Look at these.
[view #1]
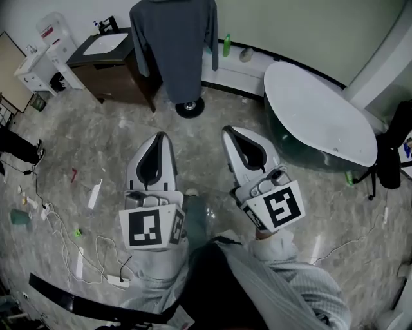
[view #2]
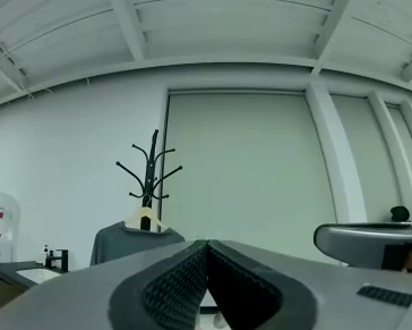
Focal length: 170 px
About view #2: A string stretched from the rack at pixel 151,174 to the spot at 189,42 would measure 1.5 meters.
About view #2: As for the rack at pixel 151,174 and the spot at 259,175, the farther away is the spot at 259,175.
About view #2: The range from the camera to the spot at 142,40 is 1.4 meters.
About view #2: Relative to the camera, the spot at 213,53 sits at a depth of 1.5 meters.
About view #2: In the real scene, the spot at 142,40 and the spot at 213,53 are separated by 0.7 meters, point to point.
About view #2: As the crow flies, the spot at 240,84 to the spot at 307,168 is 1.1 meters.
